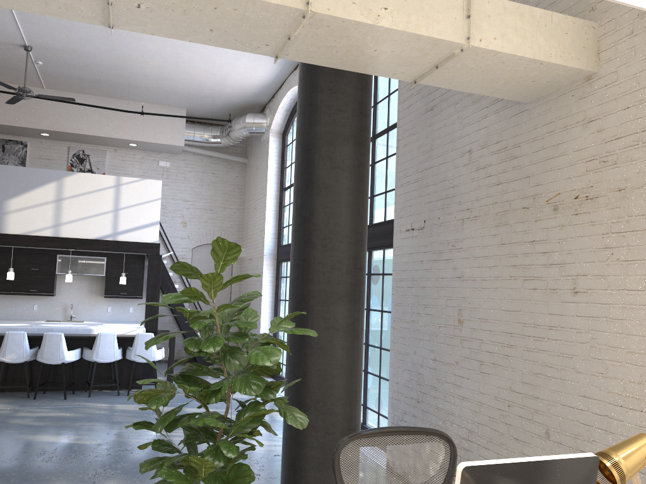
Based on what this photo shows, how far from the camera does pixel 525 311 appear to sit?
3.67 meters

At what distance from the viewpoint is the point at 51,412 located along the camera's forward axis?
7141 millimetres

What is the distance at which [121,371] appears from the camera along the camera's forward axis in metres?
8.84

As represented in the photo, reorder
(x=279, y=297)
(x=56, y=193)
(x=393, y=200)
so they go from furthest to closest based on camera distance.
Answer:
(x=279, y=297) → (x=56, y=193) → (x=393, y=200)

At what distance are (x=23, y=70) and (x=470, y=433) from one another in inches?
390

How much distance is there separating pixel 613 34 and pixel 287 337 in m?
2.66

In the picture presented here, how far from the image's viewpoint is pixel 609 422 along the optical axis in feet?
9.82

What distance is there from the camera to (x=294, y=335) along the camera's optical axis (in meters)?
3.69

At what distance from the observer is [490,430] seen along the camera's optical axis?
12.9 ft

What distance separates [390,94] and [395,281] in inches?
94.5

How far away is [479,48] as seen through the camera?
9.73ft

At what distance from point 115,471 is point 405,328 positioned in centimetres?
292

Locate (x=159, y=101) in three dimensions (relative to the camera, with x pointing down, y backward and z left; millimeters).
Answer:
(-3056, -11474, 3345)

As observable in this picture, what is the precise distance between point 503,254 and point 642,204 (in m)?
1.14

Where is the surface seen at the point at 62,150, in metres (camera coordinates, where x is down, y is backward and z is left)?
(-2.11, -11.77, 5.47)

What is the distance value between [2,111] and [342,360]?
10.0 m

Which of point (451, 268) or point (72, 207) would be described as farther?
point (72, 207)

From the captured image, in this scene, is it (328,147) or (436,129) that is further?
(436,129)

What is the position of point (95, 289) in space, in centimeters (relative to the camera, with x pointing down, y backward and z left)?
(80, -1147, 466)

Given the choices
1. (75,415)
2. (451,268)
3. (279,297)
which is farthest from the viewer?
(279,297)

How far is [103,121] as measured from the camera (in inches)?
444

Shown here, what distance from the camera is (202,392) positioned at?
146cm

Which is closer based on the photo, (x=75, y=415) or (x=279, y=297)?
(x=75, y=415)
